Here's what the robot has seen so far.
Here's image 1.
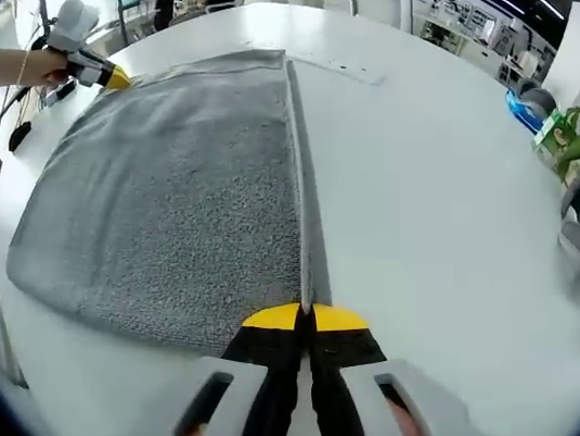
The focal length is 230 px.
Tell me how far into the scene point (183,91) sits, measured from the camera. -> Approximately 8.9 inches
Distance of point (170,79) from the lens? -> Approximately 9.7 inches
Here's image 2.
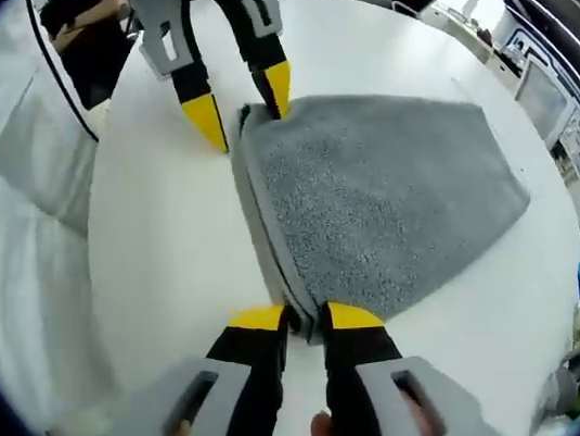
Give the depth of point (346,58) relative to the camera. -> Approximately 9.6 inches
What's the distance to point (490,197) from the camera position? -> Approximately 7.1 inches
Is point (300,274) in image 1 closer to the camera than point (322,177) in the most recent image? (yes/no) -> Yes
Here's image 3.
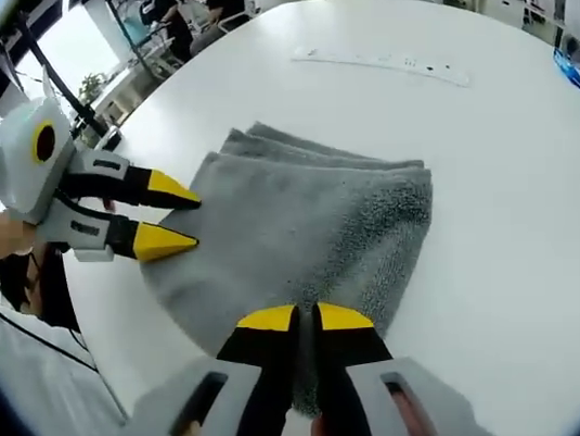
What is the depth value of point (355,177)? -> Approximately 5.7 inches
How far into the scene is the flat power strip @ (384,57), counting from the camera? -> Approximately 10.4 inches
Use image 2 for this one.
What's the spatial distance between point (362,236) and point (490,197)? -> Approximately 7.1 inches
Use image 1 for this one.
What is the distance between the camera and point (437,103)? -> Approximately 10.0 inches
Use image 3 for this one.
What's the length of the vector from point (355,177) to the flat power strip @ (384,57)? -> Approximately 10.5 inches
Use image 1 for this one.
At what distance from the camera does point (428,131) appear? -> Approximately 8.4 inches
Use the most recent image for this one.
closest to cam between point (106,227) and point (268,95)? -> Point (106,227)
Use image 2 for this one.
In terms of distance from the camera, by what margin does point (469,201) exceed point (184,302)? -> Approximately 2.2 inches
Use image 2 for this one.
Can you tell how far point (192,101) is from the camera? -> Approximately 4.9 inches
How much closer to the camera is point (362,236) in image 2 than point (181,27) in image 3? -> 53.3 inches
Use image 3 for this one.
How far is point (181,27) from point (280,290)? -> Approximately 102.2 inches
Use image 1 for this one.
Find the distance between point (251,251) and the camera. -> Approximately 5.4 inches
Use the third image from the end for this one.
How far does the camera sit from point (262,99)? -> Approximately 8.4 inches
